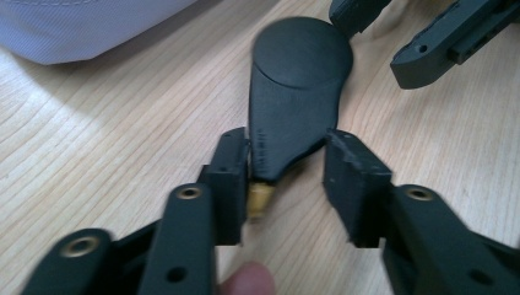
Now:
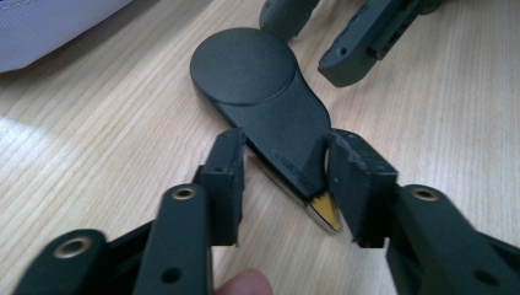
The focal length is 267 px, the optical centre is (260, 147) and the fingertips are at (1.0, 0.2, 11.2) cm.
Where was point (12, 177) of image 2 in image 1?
[69, 165]
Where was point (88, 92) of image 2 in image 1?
[146, 88]
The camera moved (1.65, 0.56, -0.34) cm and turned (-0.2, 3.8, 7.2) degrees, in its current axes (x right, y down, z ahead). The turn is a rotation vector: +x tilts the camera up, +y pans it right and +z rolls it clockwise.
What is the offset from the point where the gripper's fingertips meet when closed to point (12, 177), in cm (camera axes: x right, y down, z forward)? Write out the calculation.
Same point in image 1: (69, 165)
Lens distortion: small
Without the rotation = (69, 165) rotated by (0.2, -3.8, -7.2) degrees = (45, 191)
Parallax in x = 45 - 12 = 33 px
Pixels from centre = 45 - 260 = -215 px
Depth = (focal length * move right - pixels from centre * move ahead) / parallax = (267 * 1.65 - (-215) * (-0.34)) / 33 = (440.55 - 73.1) / 33 = 367.45 / 33 = 11.1 cm
Right of the camera = (x - centre x) * depth / focal length = (12 - 260) * 11.1 / 267 = -10.3 cm
Down from the camera = (y - centre y) * depth / focal length = (177 - 147) * 11.1 / 267 = 1.2 cm
From the fingertips = (right, down, depth) - fingertips = (-10.3, 1.2, 11.1) - (1.0, 0.2, 11.2) = (-11.3, 1.0, -0.1) cm
Is that point where the fingertips would close? no
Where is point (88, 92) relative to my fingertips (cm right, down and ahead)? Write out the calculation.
Same point in image 1: (146, 88)
Lens distortion: small
Without the rotation = (146, 88) rotated by (0.2, -3.8, -7.2) degrees = (117, 101)
Parallax in x = 117 - 88 = 29 px
Pixels from centre = 117 - 260 = -143 px
Depth = (focal length * move right - pixels from centre * move ahead) / parallax = (267 * 1.65 - (-143) * (-0.34)) / 29 = (440.55 - 48.62) / 29 = 391.93 / 29 = 13.5 cm
Right of the camera = (x - centre x) * depth / focal length = (88 - 260) * 13.5 / 267 = -8.7 cm
Down from the camera = (y - centre y) * depth / focal length = (92 - 147) * 13.5 / 267 = -2.8 cm
From the fingertips = (right, down, depth) - fingertips = (-8.7, -2.8, 13.5) - (1.0, 0.2, 11.2) = (-9.7, -3.0, 2.3) cm
Is that point where the fingertips would close? no
